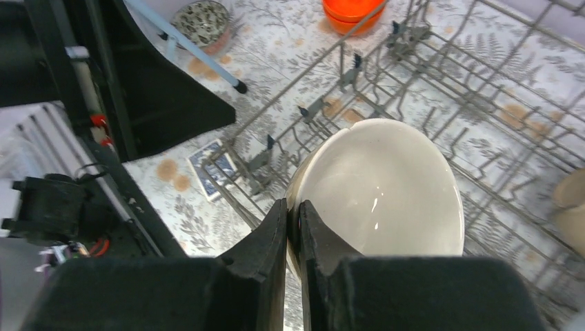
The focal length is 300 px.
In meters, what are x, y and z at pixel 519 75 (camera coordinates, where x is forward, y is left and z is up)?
(0.484, -0.369, 0.154)

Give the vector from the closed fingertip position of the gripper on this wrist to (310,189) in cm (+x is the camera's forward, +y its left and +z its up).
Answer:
(1.7, -0.9, 0.7)

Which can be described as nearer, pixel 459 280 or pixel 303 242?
pixel 459 280

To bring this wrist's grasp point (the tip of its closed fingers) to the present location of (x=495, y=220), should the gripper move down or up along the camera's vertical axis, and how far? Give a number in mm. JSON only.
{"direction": "down", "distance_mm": 54}

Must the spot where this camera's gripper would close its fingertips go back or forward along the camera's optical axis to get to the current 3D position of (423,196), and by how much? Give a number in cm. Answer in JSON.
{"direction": "forward", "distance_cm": 3.0}

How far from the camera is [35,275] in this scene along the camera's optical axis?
48.4 cm

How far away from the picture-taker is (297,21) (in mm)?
588

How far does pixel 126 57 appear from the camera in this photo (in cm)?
15.5

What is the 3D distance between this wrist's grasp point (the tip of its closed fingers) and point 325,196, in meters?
0.033

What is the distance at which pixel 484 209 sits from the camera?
0.422 m

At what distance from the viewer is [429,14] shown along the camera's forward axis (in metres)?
0.550

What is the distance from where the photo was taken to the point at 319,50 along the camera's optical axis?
1.825 feet

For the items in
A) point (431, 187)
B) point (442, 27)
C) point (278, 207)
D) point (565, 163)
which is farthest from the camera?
point (442, 27)

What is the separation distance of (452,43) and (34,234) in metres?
0.686

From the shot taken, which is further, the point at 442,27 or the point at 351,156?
the point at 442,27

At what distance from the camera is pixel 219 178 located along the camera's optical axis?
47.7cm

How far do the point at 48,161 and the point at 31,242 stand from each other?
25.2 cm

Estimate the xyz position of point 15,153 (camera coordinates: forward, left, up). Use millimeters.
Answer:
(575, 545, 30)

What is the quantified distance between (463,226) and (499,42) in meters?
0.501

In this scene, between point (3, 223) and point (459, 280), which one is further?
point (3, 223)

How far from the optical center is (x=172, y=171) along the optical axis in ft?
1.683

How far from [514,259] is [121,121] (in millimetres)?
478

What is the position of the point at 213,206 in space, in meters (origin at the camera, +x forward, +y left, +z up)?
(0.481, 0.132, -0.061)

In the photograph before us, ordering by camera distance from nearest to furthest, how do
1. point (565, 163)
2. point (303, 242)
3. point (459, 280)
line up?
point (459, 280) < point (303, 242) < point (565, 163)

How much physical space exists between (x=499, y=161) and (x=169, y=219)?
0.521 meters

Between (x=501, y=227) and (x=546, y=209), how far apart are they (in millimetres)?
68

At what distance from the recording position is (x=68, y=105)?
0.164 metres
